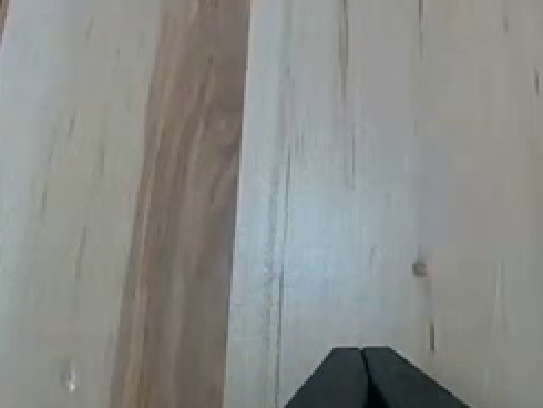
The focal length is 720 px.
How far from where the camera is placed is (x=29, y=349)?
11.1cm

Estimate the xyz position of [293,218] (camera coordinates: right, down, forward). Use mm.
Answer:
(4, 3, 119)

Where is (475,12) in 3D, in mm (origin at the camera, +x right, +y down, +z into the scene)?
(38, -35, 133)

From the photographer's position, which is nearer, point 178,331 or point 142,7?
point 178,331

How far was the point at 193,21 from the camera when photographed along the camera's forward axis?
0.436 feet

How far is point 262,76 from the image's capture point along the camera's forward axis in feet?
0.42

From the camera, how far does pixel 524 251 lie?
0.382ft

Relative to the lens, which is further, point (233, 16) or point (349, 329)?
point (233, 16)

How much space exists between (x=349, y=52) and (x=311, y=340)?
52 millimetres

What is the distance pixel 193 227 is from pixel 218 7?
0.139 ft

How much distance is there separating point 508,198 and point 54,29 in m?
0.09

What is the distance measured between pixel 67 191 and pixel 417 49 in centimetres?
6.6

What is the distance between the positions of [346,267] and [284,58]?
0.04 m

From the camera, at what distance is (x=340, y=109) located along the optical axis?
0.13 metres

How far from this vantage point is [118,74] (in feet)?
0.42

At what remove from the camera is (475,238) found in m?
0.12

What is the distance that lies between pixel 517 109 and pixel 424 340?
0.04 metres

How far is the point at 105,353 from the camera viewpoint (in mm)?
111

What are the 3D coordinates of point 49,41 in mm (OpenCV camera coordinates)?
(-39, -29, 132)

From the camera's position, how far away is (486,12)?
13.3cm
